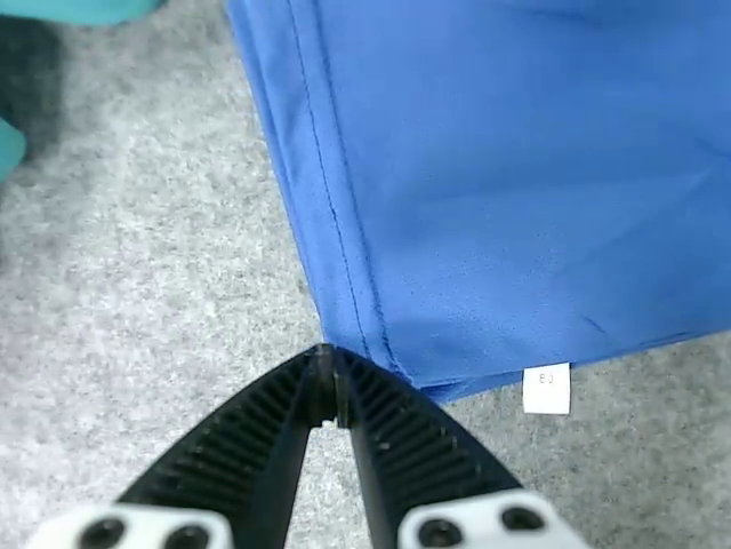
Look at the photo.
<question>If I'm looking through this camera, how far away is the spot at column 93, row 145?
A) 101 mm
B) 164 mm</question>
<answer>B)</answer>
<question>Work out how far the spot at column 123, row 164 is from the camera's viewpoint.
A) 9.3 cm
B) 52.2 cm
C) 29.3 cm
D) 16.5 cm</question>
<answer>D)</answer>
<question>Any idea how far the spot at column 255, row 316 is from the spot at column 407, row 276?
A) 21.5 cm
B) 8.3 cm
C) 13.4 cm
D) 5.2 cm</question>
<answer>D)</answer>
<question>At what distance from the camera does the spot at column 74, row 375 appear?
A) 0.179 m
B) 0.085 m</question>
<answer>A)</answer>
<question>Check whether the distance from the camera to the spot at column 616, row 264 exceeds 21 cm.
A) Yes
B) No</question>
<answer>B)</answer>
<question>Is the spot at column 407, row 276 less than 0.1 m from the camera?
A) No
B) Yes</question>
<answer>A)</answer>
